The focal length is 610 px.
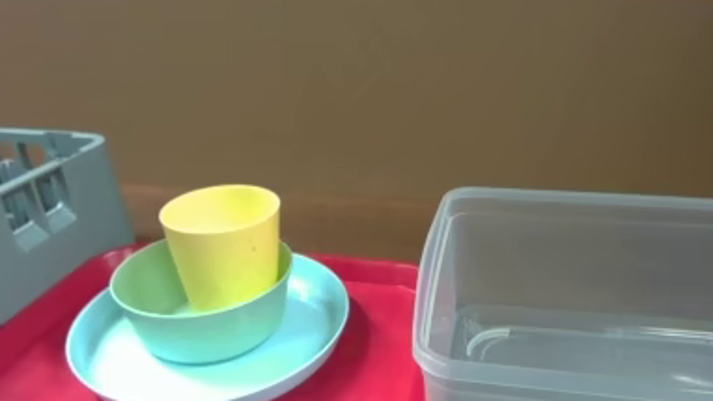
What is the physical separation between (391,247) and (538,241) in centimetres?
18.2

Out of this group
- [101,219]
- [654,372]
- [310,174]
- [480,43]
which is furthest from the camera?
[310,174]

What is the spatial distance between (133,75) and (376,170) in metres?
0.277

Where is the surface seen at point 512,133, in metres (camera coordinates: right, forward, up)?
(0.153, 0.584, 0.065)

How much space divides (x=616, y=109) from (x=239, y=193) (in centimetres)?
35.6

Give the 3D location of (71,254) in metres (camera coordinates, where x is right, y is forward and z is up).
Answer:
(-0.220, 0.483, -0.042)

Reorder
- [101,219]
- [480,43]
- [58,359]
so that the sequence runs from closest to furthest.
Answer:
1. [58,359]
2. [101,219]
3. [480,43]

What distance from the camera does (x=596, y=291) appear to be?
39.1cm

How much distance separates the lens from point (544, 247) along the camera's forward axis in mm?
382

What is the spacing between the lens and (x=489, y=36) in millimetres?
552

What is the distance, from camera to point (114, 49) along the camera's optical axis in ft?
2.140

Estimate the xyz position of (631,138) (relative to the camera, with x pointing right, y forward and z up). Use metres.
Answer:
(0.261, 0.556, 0.058)

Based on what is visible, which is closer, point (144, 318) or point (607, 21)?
point (144, 318)

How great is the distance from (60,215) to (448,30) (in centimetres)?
36.4

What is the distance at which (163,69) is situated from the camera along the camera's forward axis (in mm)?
649

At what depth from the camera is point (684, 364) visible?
14.40 inches

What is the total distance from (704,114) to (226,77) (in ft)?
1.519

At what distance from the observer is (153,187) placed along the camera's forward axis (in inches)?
27.99

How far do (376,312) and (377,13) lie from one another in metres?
0.287

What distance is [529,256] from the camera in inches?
15.23

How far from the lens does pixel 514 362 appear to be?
379mm

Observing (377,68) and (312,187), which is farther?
(312,187)

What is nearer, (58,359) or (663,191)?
(58,359)
